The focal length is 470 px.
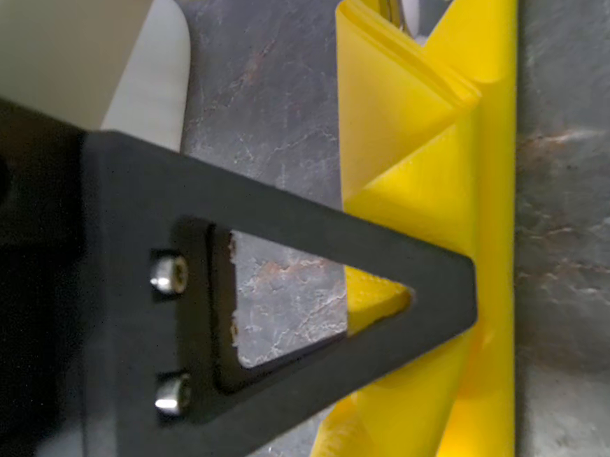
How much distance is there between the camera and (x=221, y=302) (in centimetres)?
11.6

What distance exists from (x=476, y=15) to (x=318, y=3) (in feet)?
0.334

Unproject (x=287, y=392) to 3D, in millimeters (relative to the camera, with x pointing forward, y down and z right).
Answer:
(95, 31, -2)

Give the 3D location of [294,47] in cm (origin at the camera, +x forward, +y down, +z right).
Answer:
(22.5, -7.8, -0.2)

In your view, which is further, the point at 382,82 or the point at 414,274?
the point at 382,82

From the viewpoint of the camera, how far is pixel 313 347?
4.34 inches

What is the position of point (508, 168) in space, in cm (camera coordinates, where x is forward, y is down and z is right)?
(12.2, -1.5, 5.7)

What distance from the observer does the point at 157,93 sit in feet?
1.020

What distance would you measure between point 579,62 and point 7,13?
4.91 inches

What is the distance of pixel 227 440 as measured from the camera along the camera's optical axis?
0.307 ft

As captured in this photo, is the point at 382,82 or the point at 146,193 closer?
the point at 146,193

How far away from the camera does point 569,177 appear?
0.113 m

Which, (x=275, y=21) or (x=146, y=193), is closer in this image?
(x=146, y=193)

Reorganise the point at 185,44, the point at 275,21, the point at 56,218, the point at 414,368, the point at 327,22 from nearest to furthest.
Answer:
the point at 56,218 < the point at 414,368 < the point at 327,22 < the point at 275,21 < the point at 185,44

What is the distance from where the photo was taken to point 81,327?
0.091 meters

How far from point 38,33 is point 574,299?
0.434 ft

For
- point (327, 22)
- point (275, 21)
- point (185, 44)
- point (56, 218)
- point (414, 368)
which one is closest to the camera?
point (56, 218)

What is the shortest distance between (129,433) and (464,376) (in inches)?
3.04

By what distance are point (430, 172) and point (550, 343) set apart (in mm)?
55

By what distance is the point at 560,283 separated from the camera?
11.4cm

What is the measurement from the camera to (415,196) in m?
0.110

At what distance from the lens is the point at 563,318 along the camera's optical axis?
0.113 m

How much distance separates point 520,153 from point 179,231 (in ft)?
0.299
